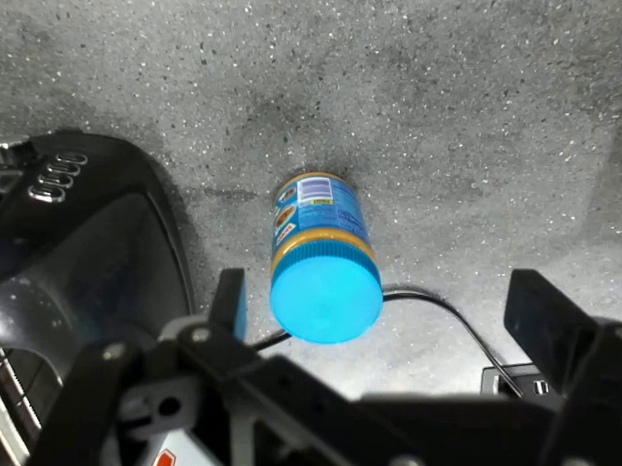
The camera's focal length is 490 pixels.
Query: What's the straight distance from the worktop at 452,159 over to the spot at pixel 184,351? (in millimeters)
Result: approximately 345 millimeters
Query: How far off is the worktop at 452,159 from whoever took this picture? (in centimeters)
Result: approximately 40.8 centimeters
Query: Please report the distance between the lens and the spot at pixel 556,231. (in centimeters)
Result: approximately 45.1 centimeters
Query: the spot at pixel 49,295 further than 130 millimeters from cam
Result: yes
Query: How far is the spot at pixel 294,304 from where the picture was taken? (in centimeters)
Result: approximately 30.9 centimeters
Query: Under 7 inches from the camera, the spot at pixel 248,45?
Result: no
